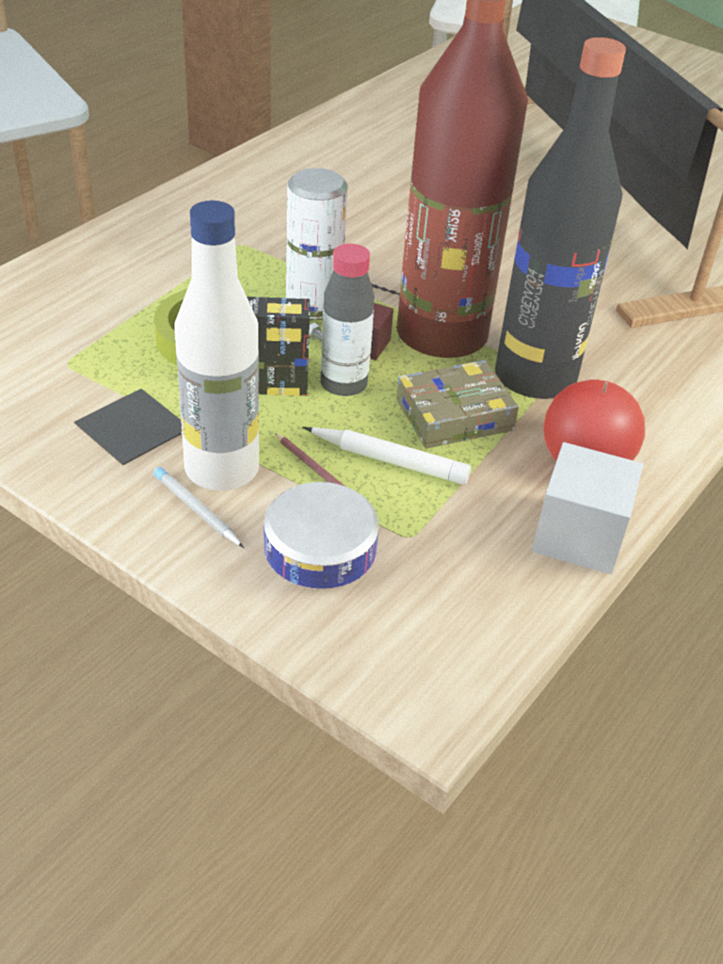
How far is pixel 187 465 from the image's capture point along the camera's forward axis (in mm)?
882

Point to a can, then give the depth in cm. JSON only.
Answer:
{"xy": [313, 232], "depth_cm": 98.6}

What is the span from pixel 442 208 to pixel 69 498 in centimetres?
38.5

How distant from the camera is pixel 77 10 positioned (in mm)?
3437

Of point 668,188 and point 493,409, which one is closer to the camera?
point 493,409

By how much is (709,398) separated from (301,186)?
0.411 metres

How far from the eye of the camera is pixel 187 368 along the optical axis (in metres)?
0.806

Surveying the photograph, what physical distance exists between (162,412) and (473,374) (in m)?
0.270

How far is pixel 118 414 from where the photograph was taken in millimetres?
937

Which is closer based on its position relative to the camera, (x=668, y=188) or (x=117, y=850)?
(x=668, y=188)

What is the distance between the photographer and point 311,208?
38.17 inches

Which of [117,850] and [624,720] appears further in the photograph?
[624,720]

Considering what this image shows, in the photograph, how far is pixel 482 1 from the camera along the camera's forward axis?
0.832m

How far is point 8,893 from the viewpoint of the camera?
1.396m

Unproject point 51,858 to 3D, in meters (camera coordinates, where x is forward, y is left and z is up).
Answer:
(1.433, 0.400, -0.485)

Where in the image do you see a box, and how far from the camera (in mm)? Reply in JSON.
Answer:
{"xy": [456, 404], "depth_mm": 932}

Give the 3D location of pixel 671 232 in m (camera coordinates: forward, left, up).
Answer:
(1.142, -0.319, 0.257)

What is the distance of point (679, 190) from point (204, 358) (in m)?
0.574

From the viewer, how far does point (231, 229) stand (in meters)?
0.745
